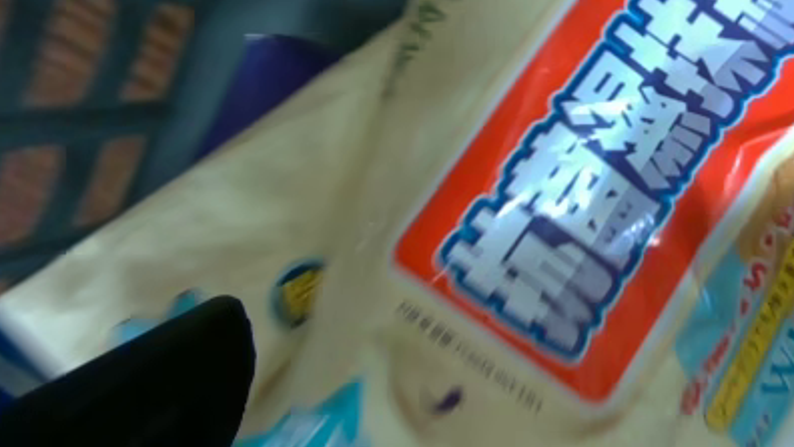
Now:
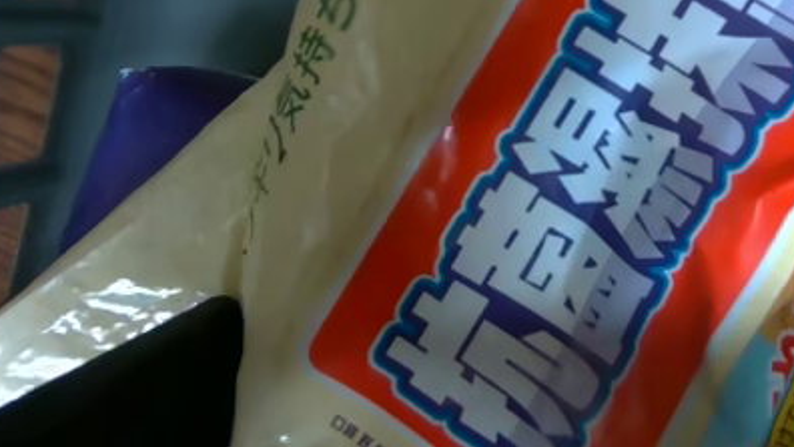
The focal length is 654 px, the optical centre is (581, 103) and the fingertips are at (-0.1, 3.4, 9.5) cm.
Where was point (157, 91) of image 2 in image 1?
[281, 51]
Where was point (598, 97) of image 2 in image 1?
[628, 73]
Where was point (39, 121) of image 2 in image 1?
[162, 67]
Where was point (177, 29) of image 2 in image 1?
[283, 7]
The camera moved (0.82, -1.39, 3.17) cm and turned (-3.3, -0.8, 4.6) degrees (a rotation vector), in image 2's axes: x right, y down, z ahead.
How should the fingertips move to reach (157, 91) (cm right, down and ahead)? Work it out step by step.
Same point in image 1: (281, 51)
Lens distortion: small
Without the rotation = (281, 51) rotated by (3.3, 0.8, -4.6) degrees = (286, 37)
Disparity in x = 286 - 157 = 129 px
Pixels from centre = 286 - 581 = -295 px
Depth = (focal length · move right - pixels from centre · move ahead) / disparity = (654 · 0.82 - (-295) · 3.17) / 129 = (536.28 - (-935.15)) / 129 = 1471.43 / 129 = 11.4 cm
Right of the camera = (x - centre x) · depth / focal length = (157 - 581) · 11.4 / 654 = -7.4 cm
Down from the camera = (y - centre y) · depth / focal length = (91 - 103) · 11.4 / 654 = -0.2 cm
Offset = (right, down, depth) - fingertips = (-7.4, -0.2, 11.4) - (-0.1, 3.4, 9.5) = (-7.3, -3.6, 1.9) cm
Between the fingers? no
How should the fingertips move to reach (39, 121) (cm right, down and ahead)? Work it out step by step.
Same point in image 1: (162, 67)
Lens distortion: small
Without the rotation = (162, 67) rotated by (3.3, 0.8, -4.6) degrees = (170, 63)
Disparity in x = 170 - 39 = 131 px
Pixels from centre = 170 - 581 = -411 px
Depth = (focal length · move right - pixels from centre · move ahead) / disparity = (654 · 0.82 - (-411) · 3.17) / 131 = (536.28 - (-1302.87)) / 131 = 1839.15 / 131 = 14.0 cm
Right of the camera ≈ -11.8 cm
Down from the camera ≈ 0.4 cm
Offset = (right, down, depth) - fingertips = (-11.8, 0.4, 14.0) - (-0.1, 3.4, 9.5) = (-11.7, -3.0, 4.5) cm
Between the fingers? no
